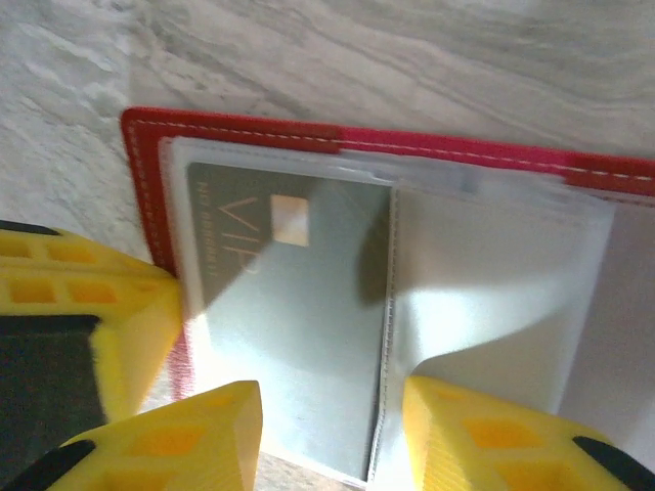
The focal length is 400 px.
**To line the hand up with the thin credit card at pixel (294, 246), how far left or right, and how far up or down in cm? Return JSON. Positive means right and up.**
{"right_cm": -0.9, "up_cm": 3.3}

